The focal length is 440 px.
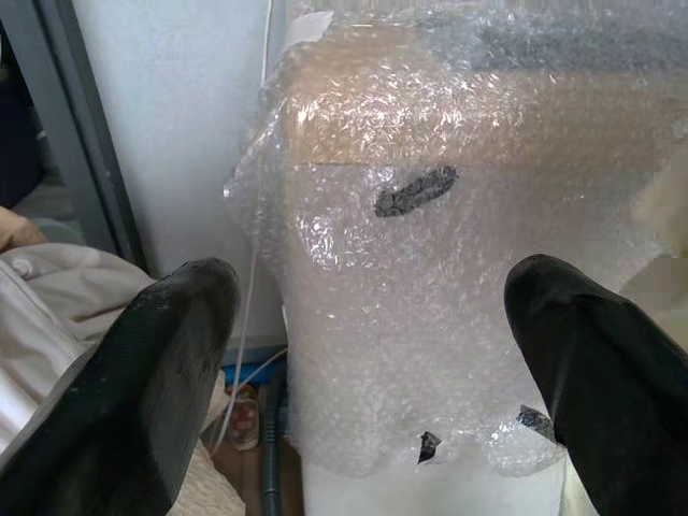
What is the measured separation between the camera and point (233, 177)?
0.921ft

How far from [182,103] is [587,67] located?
658 millimetres

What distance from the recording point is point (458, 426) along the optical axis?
1.167 feet

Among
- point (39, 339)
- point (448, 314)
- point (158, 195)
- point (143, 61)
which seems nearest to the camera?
point (39, 339)

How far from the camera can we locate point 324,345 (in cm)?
33.3

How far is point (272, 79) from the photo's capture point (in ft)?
0.894

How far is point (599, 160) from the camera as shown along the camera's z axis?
0.273m

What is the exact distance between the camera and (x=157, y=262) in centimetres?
88.0

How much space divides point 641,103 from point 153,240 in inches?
32.61

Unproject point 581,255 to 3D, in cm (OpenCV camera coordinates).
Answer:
(16.4, -0.3, 30.1)

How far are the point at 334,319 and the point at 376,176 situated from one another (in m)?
0.112

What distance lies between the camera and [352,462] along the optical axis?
1.268 feet

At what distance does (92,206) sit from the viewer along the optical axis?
2.479 ft

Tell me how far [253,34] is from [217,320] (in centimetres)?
71.7

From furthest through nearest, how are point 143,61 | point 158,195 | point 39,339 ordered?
point 158,195 > point 143,61 > point 39,339

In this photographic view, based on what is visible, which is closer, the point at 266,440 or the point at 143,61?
the point at 143,61

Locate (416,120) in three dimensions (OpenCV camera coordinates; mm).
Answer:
(41, -84, 258)

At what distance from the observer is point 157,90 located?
71.6cm

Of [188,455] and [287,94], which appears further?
[287,94]

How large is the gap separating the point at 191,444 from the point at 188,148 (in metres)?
0.783

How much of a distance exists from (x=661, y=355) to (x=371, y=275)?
0.238m

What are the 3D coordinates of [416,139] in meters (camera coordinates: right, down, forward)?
(0.041, -0.073, 0.262)
